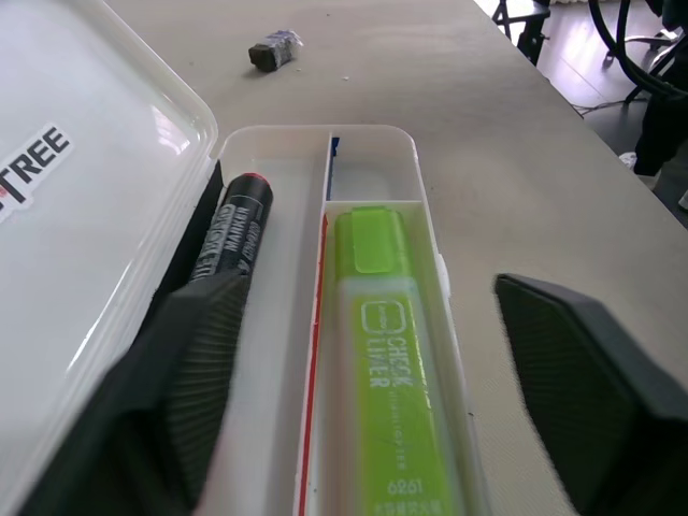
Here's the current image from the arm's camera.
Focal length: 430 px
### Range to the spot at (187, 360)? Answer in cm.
6.6 cm

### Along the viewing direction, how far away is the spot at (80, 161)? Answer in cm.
13.2 cm

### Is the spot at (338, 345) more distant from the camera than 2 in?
yes

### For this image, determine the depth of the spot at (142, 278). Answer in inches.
5.4 in

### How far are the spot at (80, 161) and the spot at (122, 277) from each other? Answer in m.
0.039 m

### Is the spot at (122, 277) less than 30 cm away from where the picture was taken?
yes

